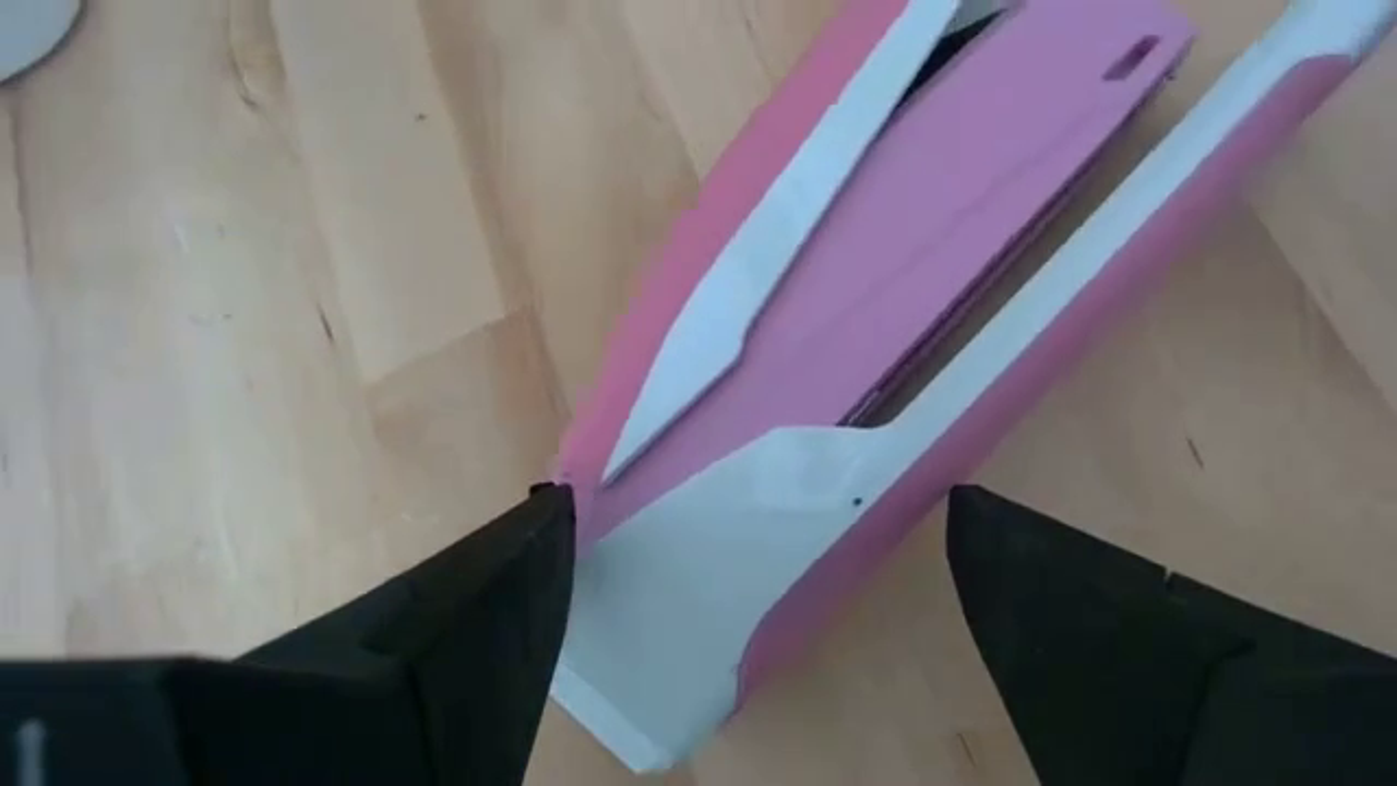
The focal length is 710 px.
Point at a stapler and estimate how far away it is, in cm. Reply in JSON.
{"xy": [758, 461], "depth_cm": 10.8}
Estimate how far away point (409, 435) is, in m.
0.161
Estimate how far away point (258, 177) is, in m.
0.188
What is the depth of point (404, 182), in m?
0.177
